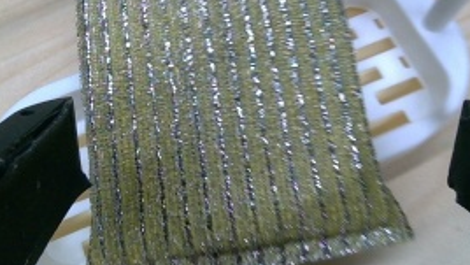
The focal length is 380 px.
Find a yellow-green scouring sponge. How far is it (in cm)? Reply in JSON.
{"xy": [227, 83], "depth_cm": 11.5}
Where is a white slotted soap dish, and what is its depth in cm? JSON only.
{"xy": [420, 69], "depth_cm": 13.1}
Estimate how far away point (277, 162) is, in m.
0.106
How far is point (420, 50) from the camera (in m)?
0.128
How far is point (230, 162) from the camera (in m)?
0.108
